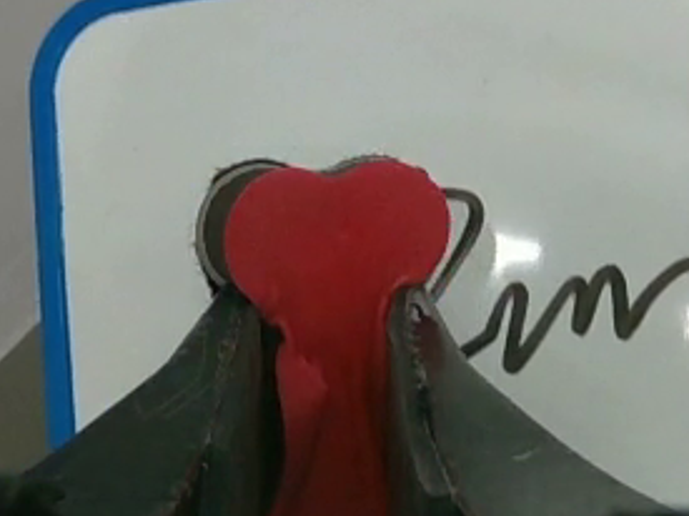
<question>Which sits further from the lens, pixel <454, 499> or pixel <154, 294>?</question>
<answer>pixel <154, 294></answer>
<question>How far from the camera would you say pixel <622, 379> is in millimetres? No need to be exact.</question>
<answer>164</answer>
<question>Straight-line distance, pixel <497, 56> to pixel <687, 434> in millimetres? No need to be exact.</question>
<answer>70</answer>
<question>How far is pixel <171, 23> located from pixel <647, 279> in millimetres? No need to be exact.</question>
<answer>95</answer>
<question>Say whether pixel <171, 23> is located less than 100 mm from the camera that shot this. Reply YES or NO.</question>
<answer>NO</answer>
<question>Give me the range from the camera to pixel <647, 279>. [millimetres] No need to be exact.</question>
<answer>164</answer>
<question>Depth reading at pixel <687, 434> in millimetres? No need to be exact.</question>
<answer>162</answer>
